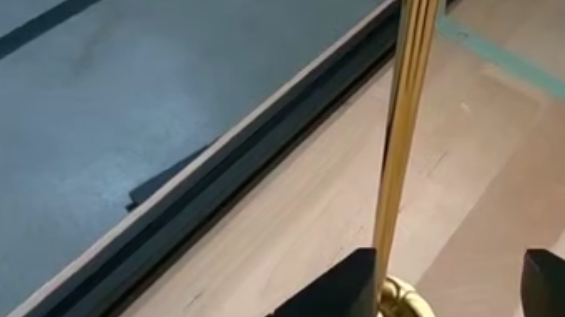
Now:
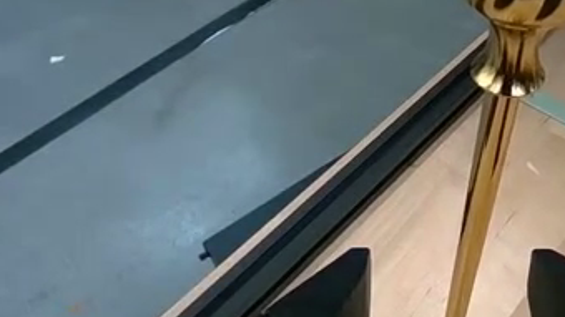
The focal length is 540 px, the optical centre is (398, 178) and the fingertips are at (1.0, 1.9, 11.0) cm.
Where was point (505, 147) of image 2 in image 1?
[427, 49]
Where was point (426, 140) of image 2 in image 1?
[359, 77]
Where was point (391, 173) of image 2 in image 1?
[322, 110]
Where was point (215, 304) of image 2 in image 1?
[124, 253]
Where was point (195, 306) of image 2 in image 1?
[101, 255]
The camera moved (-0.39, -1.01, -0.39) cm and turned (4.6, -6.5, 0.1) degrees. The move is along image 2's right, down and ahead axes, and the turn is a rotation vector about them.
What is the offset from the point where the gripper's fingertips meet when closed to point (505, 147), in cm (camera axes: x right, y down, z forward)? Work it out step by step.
Match in image 1: (427, 49)
Lens distortion: small
Corrected for the turn = (427, 49) rotated by (-4.6, 6.5, -0.1) degrees = (488, 93)
Parallax in y = 93 − 147 = -54 px
Pixels from centre = 93 − 178 = -85 px
Depth = (focal length × move down − pixels from centre × move ahead) ÷ parallax = (540 × (-1.01) − (-85) × (-0.39)) ÷ (-54) = (-545.4 − 33.15) ÷ (-54) = -578.55 ÷ (-54) = 10.7 cm
Right of the camera = (x − centre x) × depth ÷ focal length = (505 − 398) × 10.7 ÷ 540 = 2.1 cm
Down from the camera = (y − centre y) × depth ÷ focal length = (147 − 178) × 10.7 ÷ 540 = -0.6 cm
From the fingertips = (right, down, depth) − fingertips = (2.1, -0.6, 10.7) − (1.0, 1.9, 11.0) = (1.1, -2.5, -0.3) cm
Would the fingertips close on that exact spot? no
